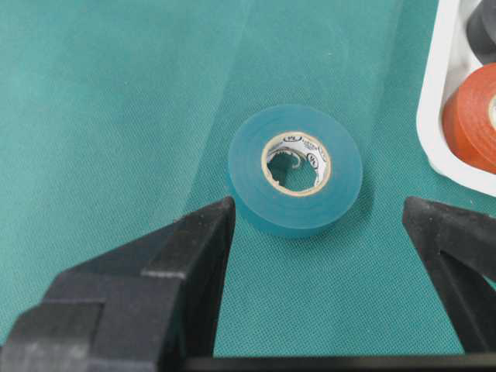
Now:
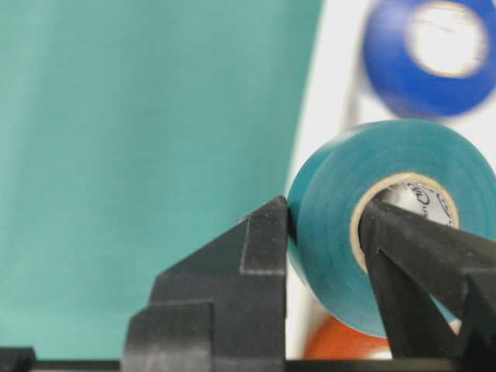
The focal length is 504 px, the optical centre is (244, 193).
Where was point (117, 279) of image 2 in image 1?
[322, 39]
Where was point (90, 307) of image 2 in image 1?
[304, 49]
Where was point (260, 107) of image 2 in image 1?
out of view
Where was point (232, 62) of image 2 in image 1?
out of view
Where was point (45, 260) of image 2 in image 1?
[280, 18]
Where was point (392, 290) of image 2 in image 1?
on the gripper
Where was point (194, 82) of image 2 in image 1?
out of view
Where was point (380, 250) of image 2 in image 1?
on the gripper
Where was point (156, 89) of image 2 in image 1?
out of view
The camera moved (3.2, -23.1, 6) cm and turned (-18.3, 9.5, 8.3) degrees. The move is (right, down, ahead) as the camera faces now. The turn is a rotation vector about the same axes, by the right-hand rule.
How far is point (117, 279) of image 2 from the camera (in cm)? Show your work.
In image 1: (322, 39)
Lens distortion: small
Without the rotation = (322, 39) rotated by (18.3, -9.5, -8.3) degrees = (204, -166)
Parallax in y = -166 - 279 = -445 px
Pixels from centre = -166 - 193 = -359 px
Depth = (focal length * move down - pixels from centre * move ahead) / parallax = (504 * (-23.1) - (-359) * 6) / (-445) = (-11642.4 - (-2154)) / (-445) = -9488.4 / (-445) = 21.3 cm
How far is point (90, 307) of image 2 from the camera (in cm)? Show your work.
In image 1: (304, 49)
Lens distortion: small
Without the rotation = (304, 49) rotated by (18.3, -9.5, -8.3) degrees = (185, -151)
Parallax in y = -151 - 307 = -458 px
Pixels from centre = -151 - 193 = -344 px
Depth = (focal length * move down - pixels from centre * move ahead) / parallax = (504 * (-23.1) - (-344) * 6) / (-458) = (-11642.4 - (-2064)) / (-458) = -9578.4 / (-458) = 20.9 cm
